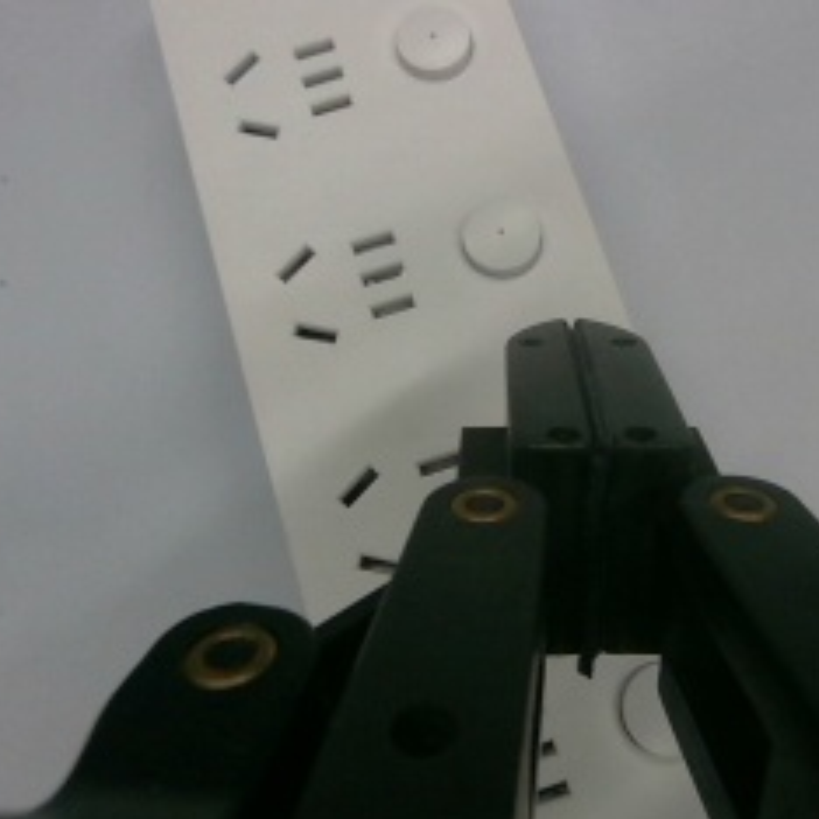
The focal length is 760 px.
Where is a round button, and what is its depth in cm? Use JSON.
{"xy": [432, 40], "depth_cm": 14.9}
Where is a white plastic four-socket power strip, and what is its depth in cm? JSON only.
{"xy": [400, 232], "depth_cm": 14.1}
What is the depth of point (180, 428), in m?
0.163
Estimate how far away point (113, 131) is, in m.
0.179
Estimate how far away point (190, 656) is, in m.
0.060
